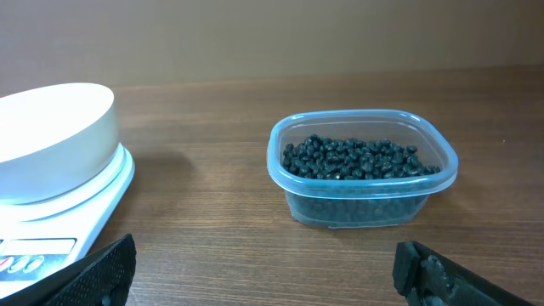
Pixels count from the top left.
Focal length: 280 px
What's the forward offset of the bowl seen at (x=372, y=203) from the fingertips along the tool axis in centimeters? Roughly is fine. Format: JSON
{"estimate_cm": 12}
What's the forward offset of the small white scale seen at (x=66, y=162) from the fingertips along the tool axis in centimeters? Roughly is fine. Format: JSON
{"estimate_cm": 15}
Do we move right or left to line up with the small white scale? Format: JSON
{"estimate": "left"}
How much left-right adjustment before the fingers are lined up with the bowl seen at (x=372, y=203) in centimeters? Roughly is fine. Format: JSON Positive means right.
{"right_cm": 9}
